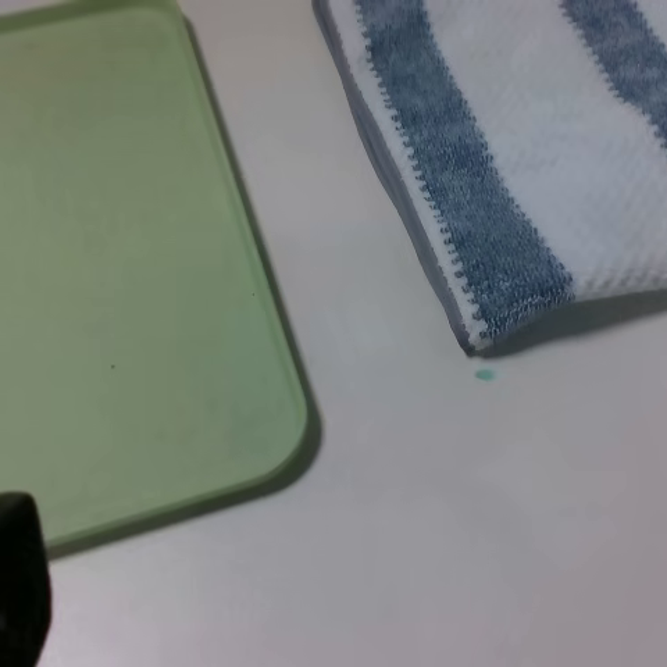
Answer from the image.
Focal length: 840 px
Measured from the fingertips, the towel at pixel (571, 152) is 40.0 centimeters away.
